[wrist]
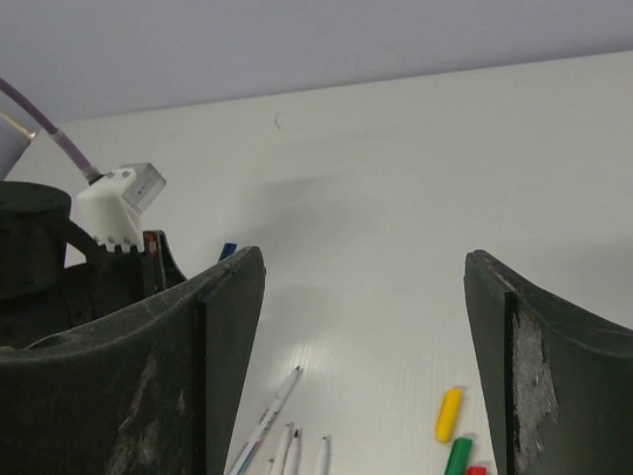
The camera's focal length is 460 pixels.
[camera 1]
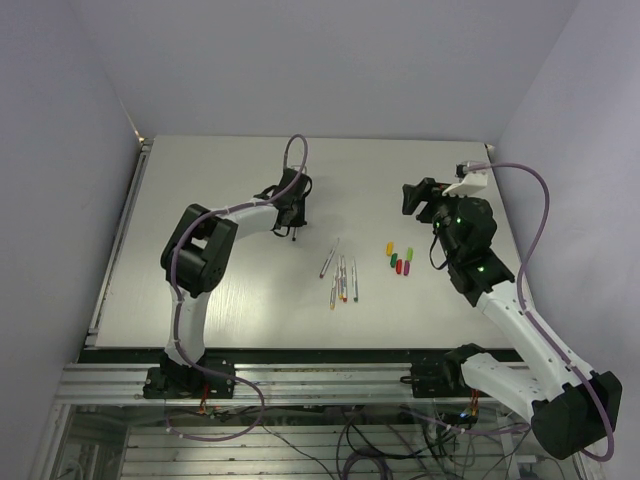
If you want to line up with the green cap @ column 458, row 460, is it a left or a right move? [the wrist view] right
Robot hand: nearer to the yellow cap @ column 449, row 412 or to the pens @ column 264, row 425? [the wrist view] the yellow cap
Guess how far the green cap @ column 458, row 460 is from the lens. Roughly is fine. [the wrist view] approx. 35 centimeters
